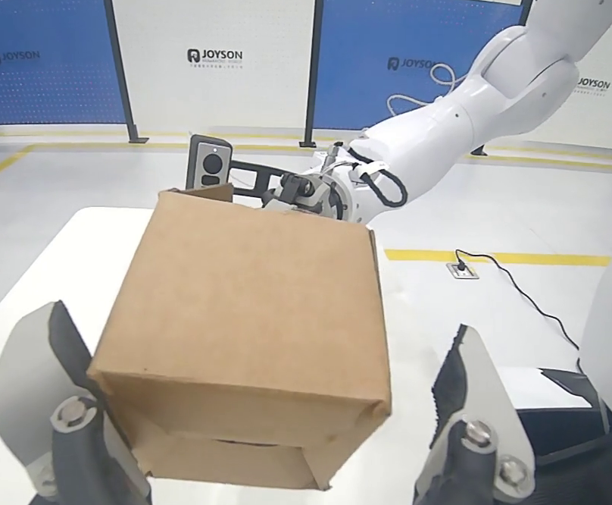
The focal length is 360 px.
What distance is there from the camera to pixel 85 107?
2926 mm

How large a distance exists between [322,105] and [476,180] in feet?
4.347

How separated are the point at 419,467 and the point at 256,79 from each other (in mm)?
3065

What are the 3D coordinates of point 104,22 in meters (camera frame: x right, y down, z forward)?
(-1.413, -1.623, 2.637)

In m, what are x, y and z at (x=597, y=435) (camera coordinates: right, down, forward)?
(0.588, 0.359, 0.688)

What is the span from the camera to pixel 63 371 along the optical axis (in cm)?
7.4

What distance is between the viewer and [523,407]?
70.1 cm

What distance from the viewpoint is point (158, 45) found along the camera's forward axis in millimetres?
2759

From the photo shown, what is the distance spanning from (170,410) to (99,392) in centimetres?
1.8

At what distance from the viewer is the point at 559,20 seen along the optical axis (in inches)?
16.11

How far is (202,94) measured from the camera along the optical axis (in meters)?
2.979

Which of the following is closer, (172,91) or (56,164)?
(56,164)

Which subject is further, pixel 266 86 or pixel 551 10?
pixel 266 86

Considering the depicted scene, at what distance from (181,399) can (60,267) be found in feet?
1.898

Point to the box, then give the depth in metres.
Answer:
(252,339), 0.089 metres

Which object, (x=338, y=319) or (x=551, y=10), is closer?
(x=338, y=319)

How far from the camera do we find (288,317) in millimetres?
96

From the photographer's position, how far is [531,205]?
258.7cm
